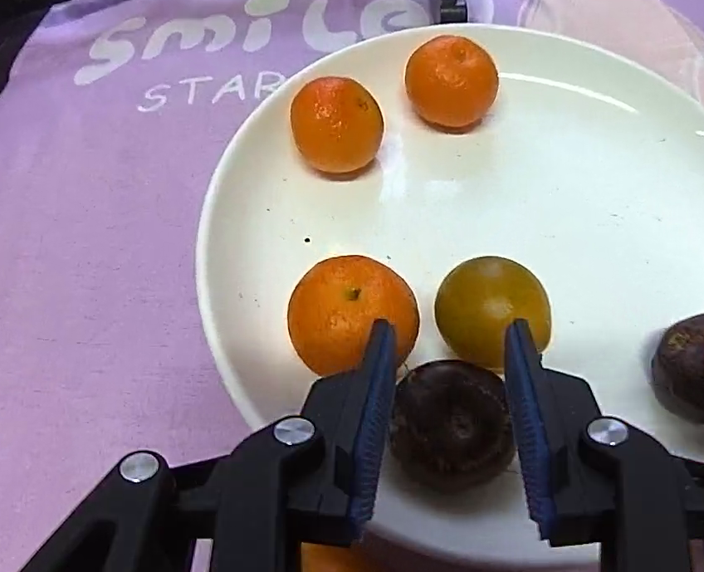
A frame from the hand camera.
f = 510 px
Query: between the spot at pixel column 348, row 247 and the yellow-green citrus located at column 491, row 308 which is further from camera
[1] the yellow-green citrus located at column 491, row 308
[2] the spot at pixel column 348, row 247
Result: [2] the spot at pixel column 348, row 247
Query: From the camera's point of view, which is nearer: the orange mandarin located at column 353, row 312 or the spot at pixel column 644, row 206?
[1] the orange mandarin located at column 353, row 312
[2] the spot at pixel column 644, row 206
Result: [1] the orange mandarin located at column 353, row 312
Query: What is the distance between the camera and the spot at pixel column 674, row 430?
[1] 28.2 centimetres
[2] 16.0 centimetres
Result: [2] 16.0 centimetres
